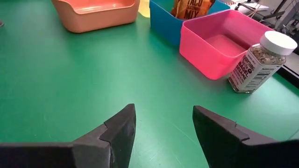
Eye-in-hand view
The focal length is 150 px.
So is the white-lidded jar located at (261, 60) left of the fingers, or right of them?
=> Right
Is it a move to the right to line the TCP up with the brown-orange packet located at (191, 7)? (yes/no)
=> Yes
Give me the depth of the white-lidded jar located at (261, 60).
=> 23.1 cm
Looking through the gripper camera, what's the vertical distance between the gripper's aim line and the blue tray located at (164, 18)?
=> Up 7.4 cm
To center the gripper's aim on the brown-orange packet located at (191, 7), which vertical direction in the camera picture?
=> Up
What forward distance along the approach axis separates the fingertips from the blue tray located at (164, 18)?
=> 28.1 cm
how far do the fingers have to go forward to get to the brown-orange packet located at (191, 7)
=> 30.7 cm
